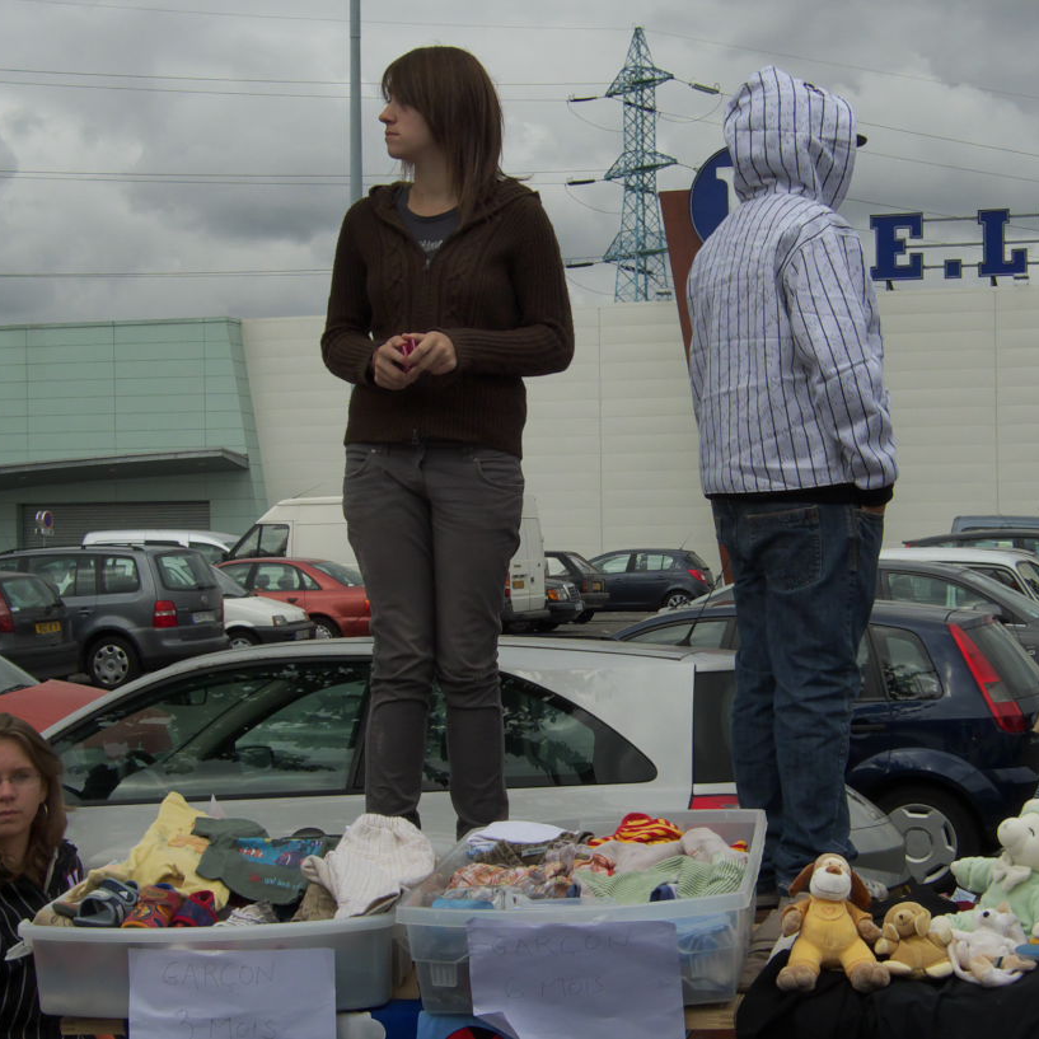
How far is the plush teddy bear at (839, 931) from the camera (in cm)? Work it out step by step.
Endpoints: (812, 861), (812, 988)
Real size ≈ 22.3 cm
Size in pixels = 988 − 861 = 127 px
Focal length ≈ 1630 px
Distance = focal length × real size ÷ size in pixels = 1630 × 22.3 ÷ 127 = 286.2 cm
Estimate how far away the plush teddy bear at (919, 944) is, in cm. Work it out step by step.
Endpoints: (875, 943), (948, 943)
Real size ≈ 12.8 cm
Size in pixels = 948 − 875 = 73 px
Distance = focal length × real size ÷ size in pixels = 1630 × 12.8 ÷ 73 = 285.8 cm
